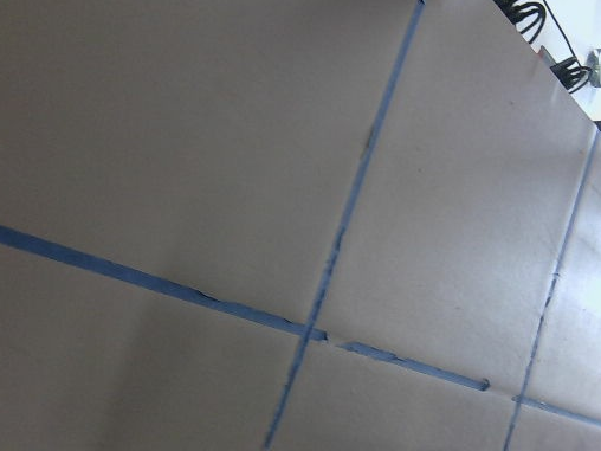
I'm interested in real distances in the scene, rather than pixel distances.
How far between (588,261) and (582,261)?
0.021 meters

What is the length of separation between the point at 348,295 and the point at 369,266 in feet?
0.116

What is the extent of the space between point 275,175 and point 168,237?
10.0 centimetres

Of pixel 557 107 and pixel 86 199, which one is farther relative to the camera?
pixel 557 107

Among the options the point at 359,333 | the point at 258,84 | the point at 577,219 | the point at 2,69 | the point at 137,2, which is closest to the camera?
the point at 2,69

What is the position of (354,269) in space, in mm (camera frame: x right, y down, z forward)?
(49, 40, 501)

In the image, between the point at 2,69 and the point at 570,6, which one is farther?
the point at 570,6

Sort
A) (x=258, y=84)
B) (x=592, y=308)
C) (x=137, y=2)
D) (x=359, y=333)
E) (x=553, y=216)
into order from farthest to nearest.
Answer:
(x=592, y=308), (x=553, y=216), (x=359, y=333), (x=258, y=84), (x=137, y=2)

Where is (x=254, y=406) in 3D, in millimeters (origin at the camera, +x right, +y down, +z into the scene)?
(-37, 147, 444)

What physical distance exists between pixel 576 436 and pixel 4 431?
80.3cm

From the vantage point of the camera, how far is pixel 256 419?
0.446m

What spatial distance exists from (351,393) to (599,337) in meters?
0.539

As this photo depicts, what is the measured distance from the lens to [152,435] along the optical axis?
0.392 metres

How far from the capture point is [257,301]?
43.9 cm

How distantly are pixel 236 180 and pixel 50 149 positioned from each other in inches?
5.07

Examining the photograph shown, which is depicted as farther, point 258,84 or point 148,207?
point 258,84

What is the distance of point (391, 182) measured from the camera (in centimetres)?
52.2

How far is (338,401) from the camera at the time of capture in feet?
1.647

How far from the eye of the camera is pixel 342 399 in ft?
1.653

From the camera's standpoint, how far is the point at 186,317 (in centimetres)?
40.1

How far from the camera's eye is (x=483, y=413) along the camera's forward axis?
2.141ft

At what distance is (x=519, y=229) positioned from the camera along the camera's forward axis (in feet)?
2.194

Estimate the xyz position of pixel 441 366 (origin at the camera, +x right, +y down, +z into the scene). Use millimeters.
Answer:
(156, 155, 594)
